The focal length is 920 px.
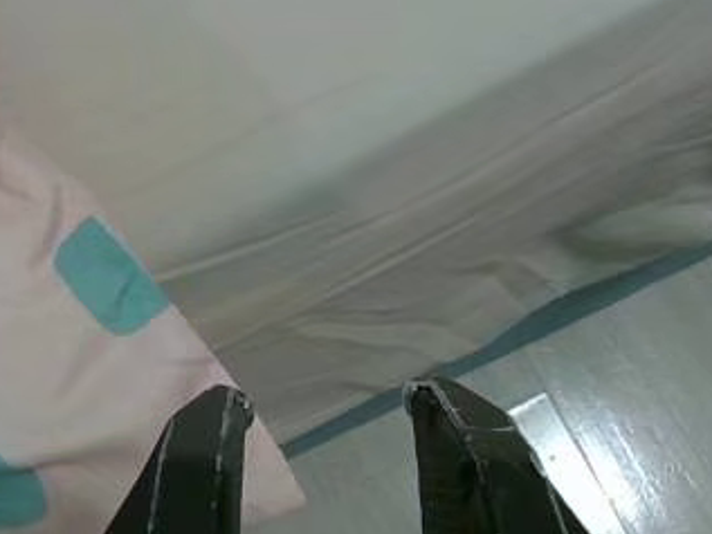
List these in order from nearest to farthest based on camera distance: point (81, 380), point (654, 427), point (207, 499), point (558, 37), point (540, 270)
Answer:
point (207, 499) < point (81, 380) < point (558, 37) < point (540, 270) < point (654, 427)

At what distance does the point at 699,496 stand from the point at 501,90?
47.8 centimetres

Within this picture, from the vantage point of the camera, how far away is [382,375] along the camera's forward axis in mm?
468

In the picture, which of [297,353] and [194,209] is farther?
[297,353]

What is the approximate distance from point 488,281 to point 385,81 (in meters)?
0.15

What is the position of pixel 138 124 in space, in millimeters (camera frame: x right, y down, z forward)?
(-68, -45, 281)

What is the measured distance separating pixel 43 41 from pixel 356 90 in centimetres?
10.2

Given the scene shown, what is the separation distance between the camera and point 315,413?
46.9 cm

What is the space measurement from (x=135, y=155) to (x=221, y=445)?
7.93 inches

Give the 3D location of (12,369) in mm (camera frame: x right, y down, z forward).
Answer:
(-78, 23, 198)

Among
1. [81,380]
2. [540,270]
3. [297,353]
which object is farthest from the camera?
[540,270]

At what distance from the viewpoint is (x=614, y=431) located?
0.69 m

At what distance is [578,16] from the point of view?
0.31 meters

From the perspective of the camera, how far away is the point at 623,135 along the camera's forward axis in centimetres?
33.0

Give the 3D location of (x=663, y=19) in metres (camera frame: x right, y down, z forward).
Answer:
(0.101, -0.082, 0.314)

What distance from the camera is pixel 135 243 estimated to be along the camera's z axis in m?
0.27

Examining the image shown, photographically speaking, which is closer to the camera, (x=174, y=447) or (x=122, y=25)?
(x=174, y=447)

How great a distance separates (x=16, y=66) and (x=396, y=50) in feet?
0.40

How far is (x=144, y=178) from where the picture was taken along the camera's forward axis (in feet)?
0.90

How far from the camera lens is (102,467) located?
0.21m

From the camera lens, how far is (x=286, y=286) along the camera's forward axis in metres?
0.31

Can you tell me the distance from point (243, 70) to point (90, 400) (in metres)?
0.13

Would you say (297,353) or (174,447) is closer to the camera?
(174,447)
